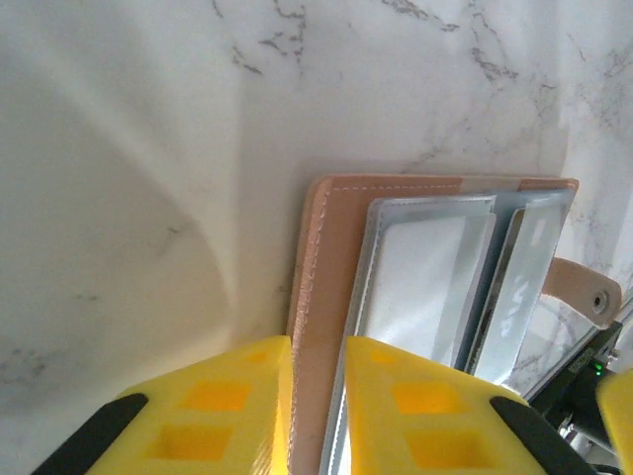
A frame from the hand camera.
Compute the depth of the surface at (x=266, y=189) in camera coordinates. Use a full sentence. The range from the camera to the surface at (x=266, y=189) is 8.0 centimetres.
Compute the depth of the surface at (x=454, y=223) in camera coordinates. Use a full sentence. The range from the camera to the surface at (x=454, y=223) is 10.9 centimetres.
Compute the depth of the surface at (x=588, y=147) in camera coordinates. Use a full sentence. The range from the camera to the surface at (x=588, y=147) is 19.1 centimetres.
